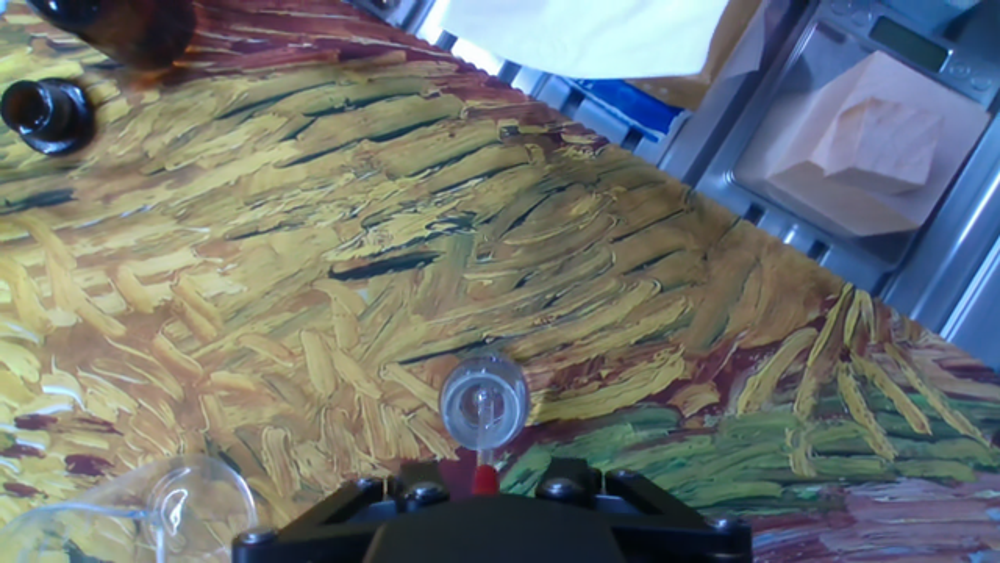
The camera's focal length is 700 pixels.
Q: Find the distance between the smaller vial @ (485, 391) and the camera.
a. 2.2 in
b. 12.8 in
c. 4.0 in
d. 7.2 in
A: b. 12.8 in
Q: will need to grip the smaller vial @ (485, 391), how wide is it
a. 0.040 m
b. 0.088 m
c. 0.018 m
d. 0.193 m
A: a. 0.040 m
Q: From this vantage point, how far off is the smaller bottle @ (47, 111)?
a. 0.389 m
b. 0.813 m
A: a. 0.389 m
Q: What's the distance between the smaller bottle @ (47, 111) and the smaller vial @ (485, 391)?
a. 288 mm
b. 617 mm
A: a. 288 mm
